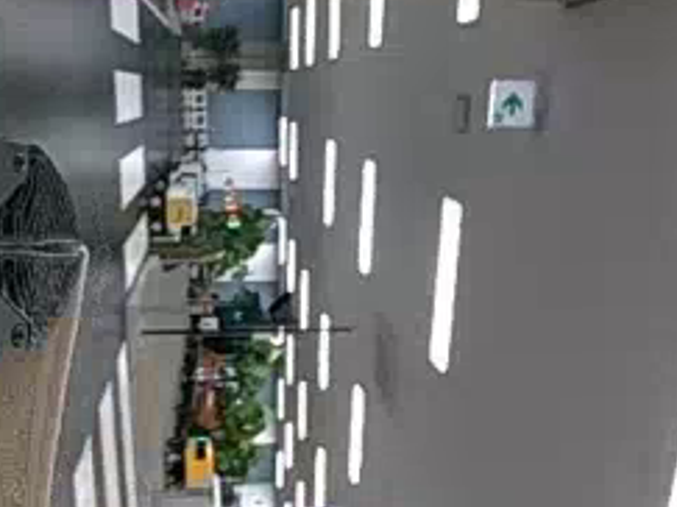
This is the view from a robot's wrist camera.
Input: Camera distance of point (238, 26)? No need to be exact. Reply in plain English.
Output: Close to 1379 centimeters.
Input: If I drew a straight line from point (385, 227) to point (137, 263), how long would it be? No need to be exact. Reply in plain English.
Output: Just about 319 centimeters.
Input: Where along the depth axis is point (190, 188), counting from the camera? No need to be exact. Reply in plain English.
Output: The camera is 886 centimeters from point (190, 188).
